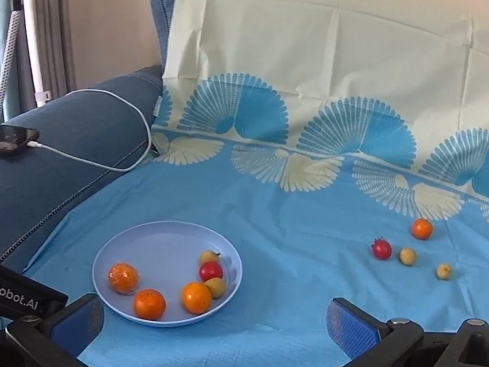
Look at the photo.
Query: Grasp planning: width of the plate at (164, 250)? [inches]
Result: 7.7 inches
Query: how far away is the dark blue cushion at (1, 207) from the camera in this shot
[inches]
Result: 16.0 inches
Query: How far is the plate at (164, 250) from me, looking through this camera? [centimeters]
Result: 49.4 centimeters
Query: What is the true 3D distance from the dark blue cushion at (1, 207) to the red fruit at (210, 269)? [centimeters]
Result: 30.1 centimeters
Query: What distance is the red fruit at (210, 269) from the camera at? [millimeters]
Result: 444 millimeters
